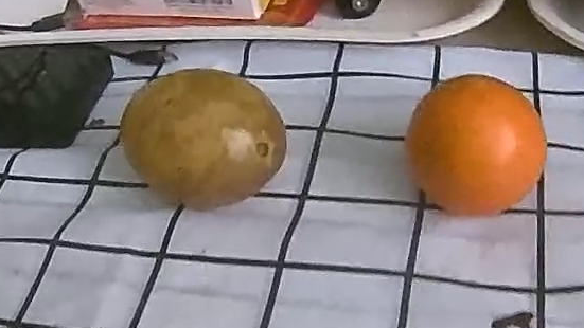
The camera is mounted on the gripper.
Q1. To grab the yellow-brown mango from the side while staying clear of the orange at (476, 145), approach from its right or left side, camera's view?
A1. left

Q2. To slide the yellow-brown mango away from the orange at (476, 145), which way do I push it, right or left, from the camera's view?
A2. left

